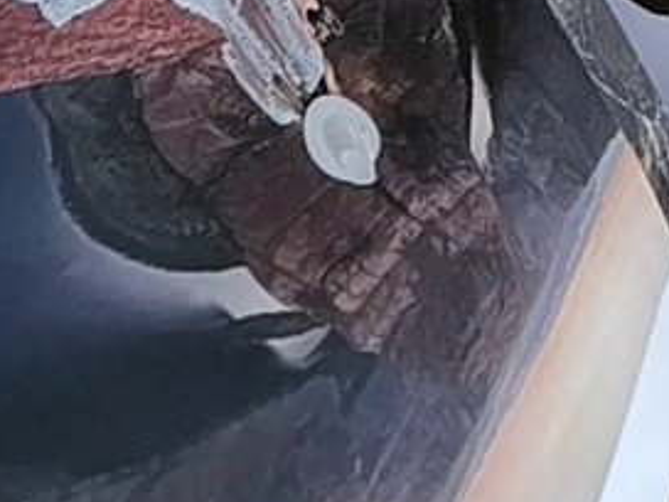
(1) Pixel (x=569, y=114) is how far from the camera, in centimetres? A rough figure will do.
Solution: 29 centimetres.
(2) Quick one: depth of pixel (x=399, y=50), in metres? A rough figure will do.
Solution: 0.22 metres.
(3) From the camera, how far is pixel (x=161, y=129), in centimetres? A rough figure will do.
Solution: 15 centimetres.
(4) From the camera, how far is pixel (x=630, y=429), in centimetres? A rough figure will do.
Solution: 26 centimetres.
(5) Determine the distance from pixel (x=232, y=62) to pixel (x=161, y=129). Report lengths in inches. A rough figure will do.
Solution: 1 inch.
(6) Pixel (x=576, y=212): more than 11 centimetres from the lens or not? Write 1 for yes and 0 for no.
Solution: 1
